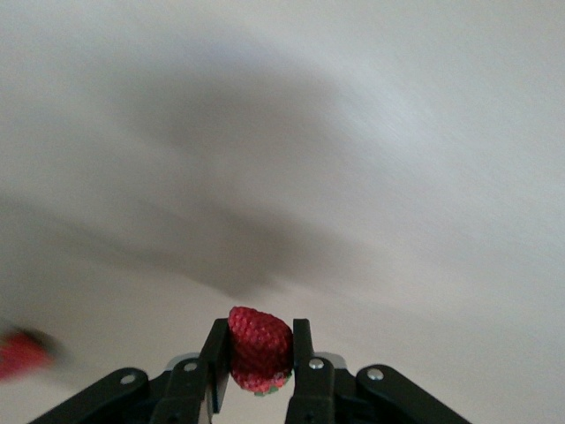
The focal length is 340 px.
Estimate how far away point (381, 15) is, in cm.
16.8
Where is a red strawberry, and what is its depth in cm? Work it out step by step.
Location: (261, 337)
Edges: (259, 312), (262, 394)
Size in the image = √((262 − 259)² + (394 − 312)²) = 82 px
True size ≈ 3.3 cm
Distance = focal length × true size ÷ size in the image = 340 × 3.3 ÷ 82 = 13.7 cm
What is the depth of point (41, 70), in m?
0.180
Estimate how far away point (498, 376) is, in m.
0.235
